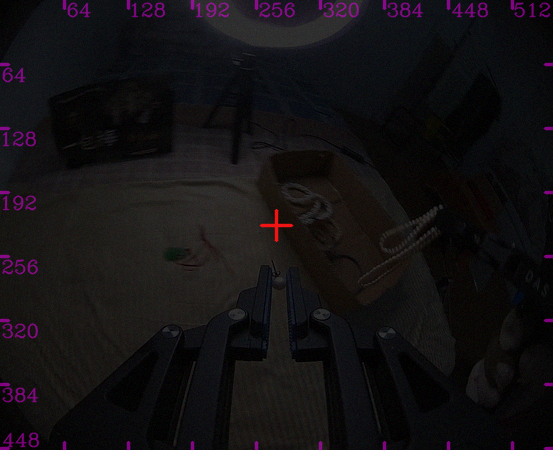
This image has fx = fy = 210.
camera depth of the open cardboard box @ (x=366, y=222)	38.2 cm
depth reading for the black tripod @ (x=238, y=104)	33.2 cm
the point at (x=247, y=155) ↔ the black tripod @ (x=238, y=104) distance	10.9 cm
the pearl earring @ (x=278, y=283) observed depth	11.8 cm
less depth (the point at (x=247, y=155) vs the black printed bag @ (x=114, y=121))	the black printed bag @ (x=114, y=121)
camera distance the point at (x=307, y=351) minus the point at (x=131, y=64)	-50.0 cm
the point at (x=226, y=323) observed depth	7.3 cm
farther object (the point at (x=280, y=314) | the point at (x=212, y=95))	the point at (x=212, y=95)
